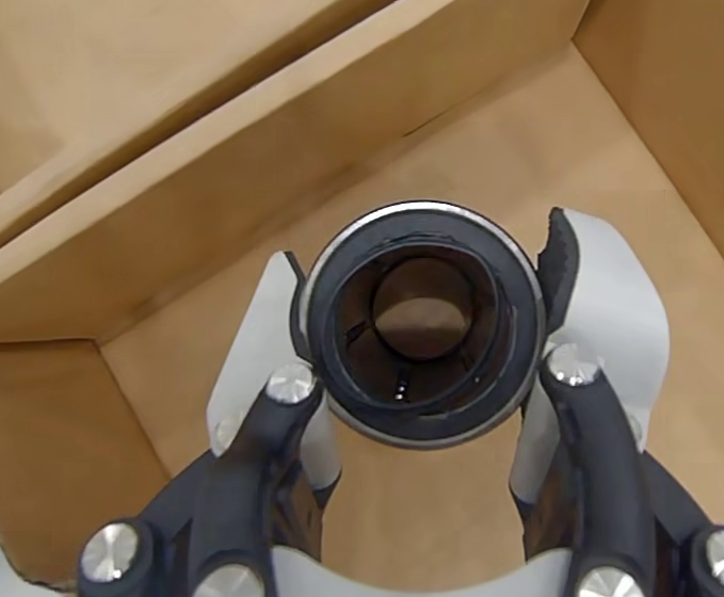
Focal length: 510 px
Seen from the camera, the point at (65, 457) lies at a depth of 0.16 metres.
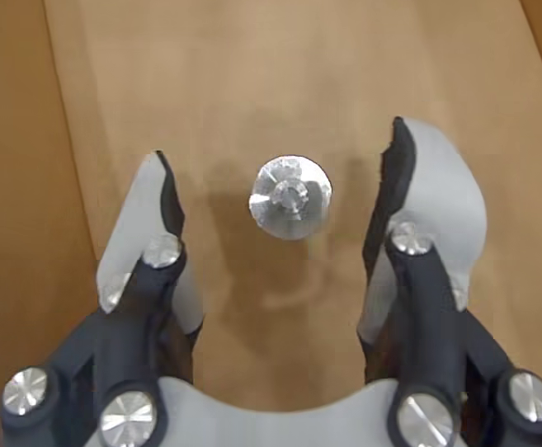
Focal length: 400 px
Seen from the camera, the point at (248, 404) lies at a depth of 0.17 metres.
